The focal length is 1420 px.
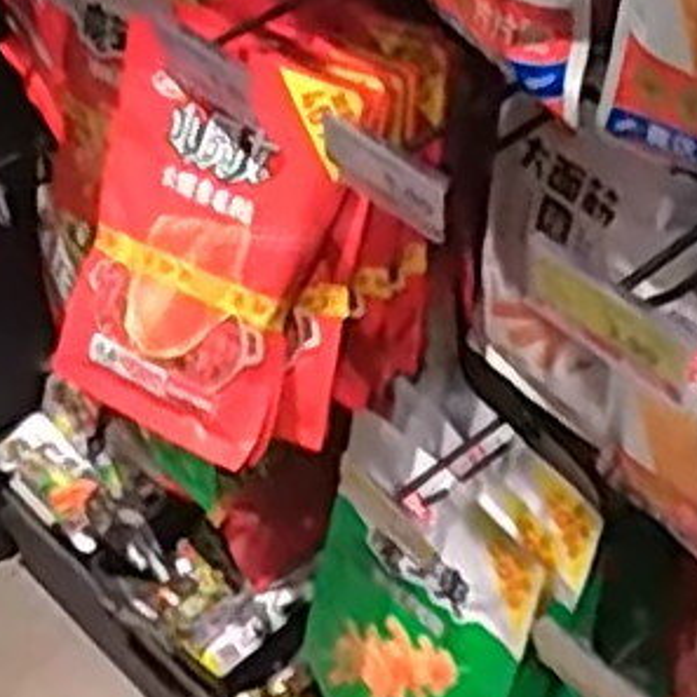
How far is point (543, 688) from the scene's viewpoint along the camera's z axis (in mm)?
1133

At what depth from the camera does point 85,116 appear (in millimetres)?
1128

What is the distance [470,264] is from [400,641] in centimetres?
31.2

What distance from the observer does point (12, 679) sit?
5.561 feet

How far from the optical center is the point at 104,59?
3.563ft

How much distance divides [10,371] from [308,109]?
0.927 metres

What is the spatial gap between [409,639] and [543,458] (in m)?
0.181

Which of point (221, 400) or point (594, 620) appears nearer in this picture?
point (221, 400)

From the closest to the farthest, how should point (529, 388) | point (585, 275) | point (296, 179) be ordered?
point (585, 275), point (296, 179), point (529, 388)

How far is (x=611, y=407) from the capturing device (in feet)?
3.040

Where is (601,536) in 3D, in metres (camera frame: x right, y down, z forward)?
(0.186, 0.136, 1.069)

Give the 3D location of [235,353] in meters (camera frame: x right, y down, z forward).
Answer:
(-0.073, 0.003, 0.915)

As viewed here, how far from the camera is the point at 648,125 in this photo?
0.716 metres

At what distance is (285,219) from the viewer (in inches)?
34.87

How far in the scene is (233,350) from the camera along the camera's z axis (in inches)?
36.00

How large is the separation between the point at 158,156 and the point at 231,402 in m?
0.173

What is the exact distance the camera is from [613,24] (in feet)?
2.332

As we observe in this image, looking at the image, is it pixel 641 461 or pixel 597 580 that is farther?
pixel 597 580

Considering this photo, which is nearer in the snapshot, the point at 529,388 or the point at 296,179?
the point at 296,179

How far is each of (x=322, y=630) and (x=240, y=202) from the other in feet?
1.558

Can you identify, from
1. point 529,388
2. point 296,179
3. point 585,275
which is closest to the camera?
point 585,275

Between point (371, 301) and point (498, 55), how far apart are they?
266 millimetres

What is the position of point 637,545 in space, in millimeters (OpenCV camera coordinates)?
(216, 146, 1094)
